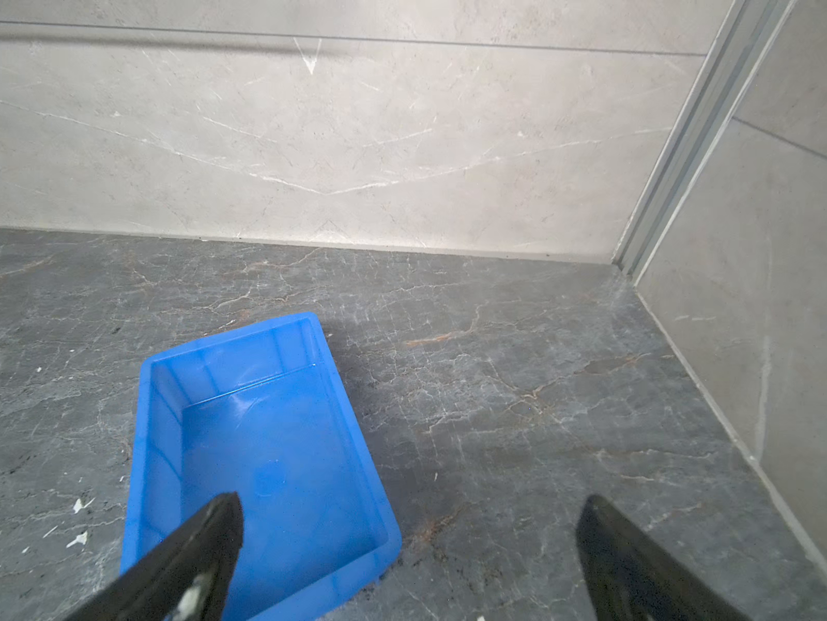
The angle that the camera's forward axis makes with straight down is 48°.
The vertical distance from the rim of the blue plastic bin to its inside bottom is 6 centimeters.
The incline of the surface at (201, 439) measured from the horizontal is 1°.
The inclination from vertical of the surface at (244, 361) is 2°.
